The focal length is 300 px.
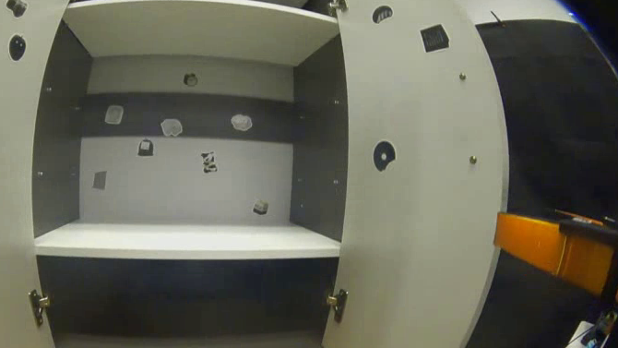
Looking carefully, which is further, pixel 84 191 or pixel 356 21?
pixel 84 191

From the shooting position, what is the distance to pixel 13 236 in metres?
0.196

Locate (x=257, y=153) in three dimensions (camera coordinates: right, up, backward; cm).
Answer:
(-11.4, 5.3, -66.8)

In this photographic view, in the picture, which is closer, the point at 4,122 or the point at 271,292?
the point at 4,122

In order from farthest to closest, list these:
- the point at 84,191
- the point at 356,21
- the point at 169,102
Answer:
the point at 169,102 > the point at 84,191 > the point at 356,21

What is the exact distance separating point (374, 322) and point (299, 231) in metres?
0.271

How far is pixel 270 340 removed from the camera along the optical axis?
413mm

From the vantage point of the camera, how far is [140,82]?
1.862 feet

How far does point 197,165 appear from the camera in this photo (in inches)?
24.15

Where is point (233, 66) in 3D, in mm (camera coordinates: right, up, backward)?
(-158, 300, -656)

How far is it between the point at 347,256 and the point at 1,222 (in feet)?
1.507

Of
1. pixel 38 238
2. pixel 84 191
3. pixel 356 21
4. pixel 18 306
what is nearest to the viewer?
pixel 18 306

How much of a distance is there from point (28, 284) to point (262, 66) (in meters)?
0.691

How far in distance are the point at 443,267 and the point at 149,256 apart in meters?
0.353

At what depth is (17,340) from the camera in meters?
0.149

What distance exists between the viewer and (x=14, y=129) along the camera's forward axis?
0.207 metres

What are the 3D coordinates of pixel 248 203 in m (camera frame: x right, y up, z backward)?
(-0.137, -0.076, -0.655)

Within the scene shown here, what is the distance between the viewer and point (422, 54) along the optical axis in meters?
0.309

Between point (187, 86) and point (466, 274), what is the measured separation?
648 millimetres

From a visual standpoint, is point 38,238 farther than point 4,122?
Yes

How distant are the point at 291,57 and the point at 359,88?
1.003 feet

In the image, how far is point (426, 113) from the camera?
0.314 meters

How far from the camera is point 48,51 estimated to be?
267 mm
